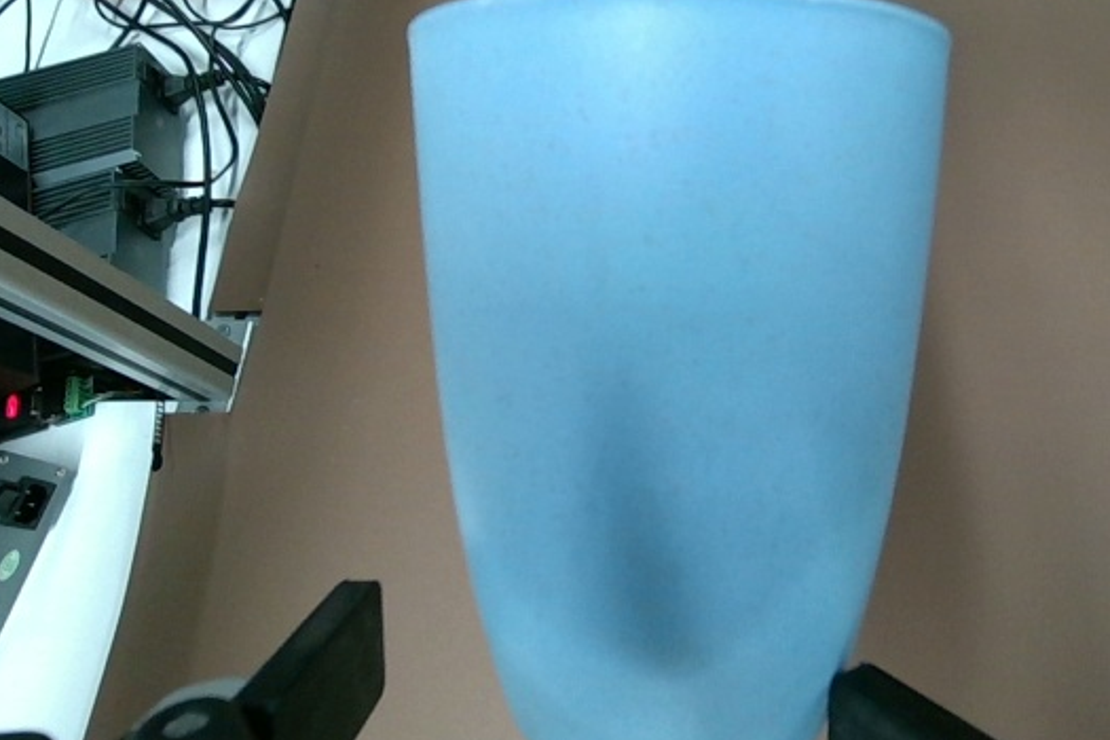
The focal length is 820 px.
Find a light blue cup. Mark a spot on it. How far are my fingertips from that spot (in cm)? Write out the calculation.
Where the fingertips would meet: pixel (627, 600), depth ≈ 16.4 cm
Light blue cup: pixel (679, 174), depth ≈ 10.4 cm
Ahead = object depth - fingertip depth = 10.4 - 16.4 = -6.0 cm
Right of the fingertips ≈ 1.0 cm
Down from the fingertips ≈ -7.7 cm
Straight-line distance = √(ahead² + right² + down²) = √((-6.0)² + 1.0² + (-7.7)²) = 9.8 cm
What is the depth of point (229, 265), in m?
0.61
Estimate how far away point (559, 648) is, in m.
0.13
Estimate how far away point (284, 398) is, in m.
0.56
